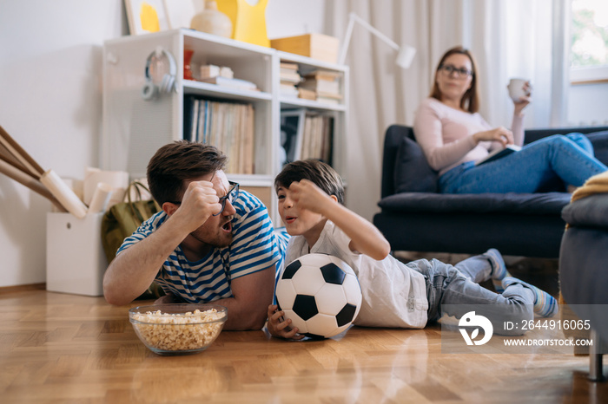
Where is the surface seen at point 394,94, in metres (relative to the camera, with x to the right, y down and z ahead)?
(0.64, -0.76, 4.09)

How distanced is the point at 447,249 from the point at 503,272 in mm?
409

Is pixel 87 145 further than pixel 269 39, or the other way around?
pixel 269 39

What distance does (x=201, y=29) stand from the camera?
9.44ft

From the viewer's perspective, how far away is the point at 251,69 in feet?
10.3

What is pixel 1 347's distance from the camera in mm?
1530

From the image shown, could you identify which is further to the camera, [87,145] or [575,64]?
[575,64]

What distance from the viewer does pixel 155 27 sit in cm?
305

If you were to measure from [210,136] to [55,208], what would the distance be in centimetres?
79

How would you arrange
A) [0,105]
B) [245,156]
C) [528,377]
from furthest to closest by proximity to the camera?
[245,156]
[0,105]
[528,377]

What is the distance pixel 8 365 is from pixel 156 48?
170 centimetres

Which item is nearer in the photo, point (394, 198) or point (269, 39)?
point (394, 198)

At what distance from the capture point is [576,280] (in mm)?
1218

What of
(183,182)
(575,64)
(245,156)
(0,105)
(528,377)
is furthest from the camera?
(575,64)

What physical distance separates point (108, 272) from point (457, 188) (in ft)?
6.11

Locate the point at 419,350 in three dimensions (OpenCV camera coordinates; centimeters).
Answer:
(30, 38, 150)

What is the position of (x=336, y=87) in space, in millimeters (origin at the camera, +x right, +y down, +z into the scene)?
(199, -704, 3561)

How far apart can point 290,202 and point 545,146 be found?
1582 millimetres

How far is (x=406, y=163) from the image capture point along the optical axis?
305cm

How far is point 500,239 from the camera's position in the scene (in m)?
2.53

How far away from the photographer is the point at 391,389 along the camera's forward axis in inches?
46.1

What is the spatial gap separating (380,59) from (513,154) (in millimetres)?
1604

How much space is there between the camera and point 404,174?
3041 millimetres
